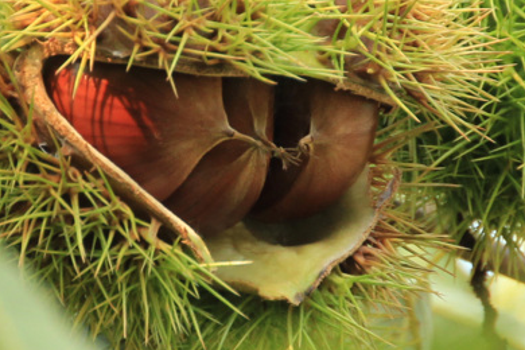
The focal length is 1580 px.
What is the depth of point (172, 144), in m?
0.192
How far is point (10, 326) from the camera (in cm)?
13.2
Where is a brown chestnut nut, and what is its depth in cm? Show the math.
Pixel: (174, 135)
Endpoints: (45, 74), (265, 174)
Size in pixels = √((265 - 45)² + (174 - 74)²) = 242 px
Actual size ≈ 3.0 cm
Depth = focal length × actual size / size in pixels = 1580 × 3.0 / 242 = 19.6 cm
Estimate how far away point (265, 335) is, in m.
0.200
